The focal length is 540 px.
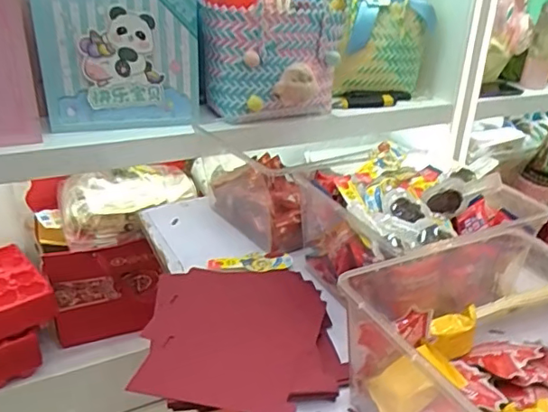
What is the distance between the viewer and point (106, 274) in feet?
3.453

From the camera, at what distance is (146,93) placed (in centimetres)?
94.5

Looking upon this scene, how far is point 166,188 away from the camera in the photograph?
109.6cm

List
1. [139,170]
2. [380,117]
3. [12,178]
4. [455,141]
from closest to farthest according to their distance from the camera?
1. [12,178]
2. [139,170]
3. [380,117]
4. [455,141]

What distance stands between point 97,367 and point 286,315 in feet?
1.953

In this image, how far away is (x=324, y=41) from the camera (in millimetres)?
1006

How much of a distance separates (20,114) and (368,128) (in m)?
0.653

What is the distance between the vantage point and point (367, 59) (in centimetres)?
115.5

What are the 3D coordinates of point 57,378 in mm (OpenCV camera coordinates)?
(-413, 330, 1068)

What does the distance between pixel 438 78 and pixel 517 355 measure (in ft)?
2.797

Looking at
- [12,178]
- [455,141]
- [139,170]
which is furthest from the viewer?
[455,141]

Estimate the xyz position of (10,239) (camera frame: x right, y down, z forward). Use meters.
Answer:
(-0.536, 0.071, 1.162)

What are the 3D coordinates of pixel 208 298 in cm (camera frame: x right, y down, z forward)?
(-8.0, 11.5, 67.9)

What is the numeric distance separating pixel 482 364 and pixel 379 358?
122 mm

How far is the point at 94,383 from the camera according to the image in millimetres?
1089

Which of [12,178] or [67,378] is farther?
[67,378]

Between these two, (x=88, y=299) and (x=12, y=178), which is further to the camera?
(x=88, y=299)

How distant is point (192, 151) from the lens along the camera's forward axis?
3.237 ft

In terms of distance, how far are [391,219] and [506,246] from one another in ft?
0.481

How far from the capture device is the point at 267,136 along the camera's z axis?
105.8 centimetres

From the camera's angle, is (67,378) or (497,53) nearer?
(67,378)

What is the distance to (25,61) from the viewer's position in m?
0.859

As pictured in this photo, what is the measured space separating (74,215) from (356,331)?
25.64 inches
